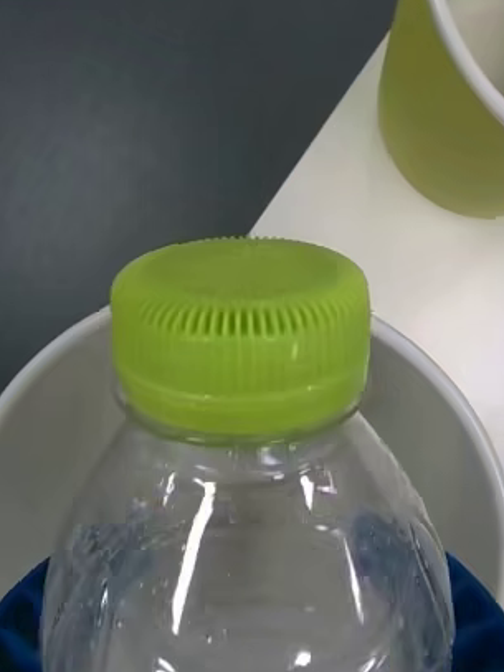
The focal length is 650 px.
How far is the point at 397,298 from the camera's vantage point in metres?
0.460

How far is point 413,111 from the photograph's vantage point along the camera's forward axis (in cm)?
33.1

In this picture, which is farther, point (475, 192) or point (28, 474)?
point (475, 192)

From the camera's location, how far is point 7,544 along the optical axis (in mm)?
267

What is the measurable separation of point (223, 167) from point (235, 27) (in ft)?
0.769

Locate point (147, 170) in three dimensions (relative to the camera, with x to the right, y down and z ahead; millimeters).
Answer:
(-185, -294, 1156)

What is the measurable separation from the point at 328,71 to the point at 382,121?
730mm

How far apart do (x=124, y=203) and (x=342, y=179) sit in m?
0.779

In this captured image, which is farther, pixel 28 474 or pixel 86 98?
pixel 86 98

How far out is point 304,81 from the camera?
1.102 metres

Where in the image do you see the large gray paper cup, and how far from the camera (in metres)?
[43,471], 0.290 metres

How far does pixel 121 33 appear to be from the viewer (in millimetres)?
1133

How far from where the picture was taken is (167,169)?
1151 millimetres

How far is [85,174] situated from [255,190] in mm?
310

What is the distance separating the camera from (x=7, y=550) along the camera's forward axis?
0.267 meters

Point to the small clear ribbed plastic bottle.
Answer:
(252,605)

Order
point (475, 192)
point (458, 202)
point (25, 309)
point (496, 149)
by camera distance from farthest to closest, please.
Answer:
1. point (25, 309)
2. point (458, 202)
3. point (475, 192)
4. point (496, 149)

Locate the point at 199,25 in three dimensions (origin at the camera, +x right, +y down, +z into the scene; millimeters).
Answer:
(-91, -533, 1113)

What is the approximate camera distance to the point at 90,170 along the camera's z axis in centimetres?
117.0
